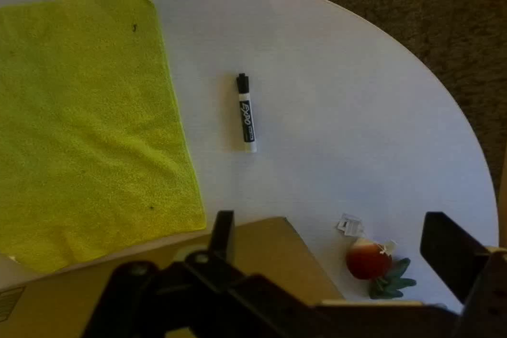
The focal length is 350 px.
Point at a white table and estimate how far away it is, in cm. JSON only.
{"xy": [353, 124], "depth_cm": 60.1}
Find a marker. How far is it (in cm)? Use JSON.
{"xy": [246, 117], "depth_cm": 54.5}
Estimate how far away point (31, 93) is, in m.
0.466
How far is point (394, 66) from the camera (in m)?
0.578
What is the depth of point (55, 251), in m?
0.549
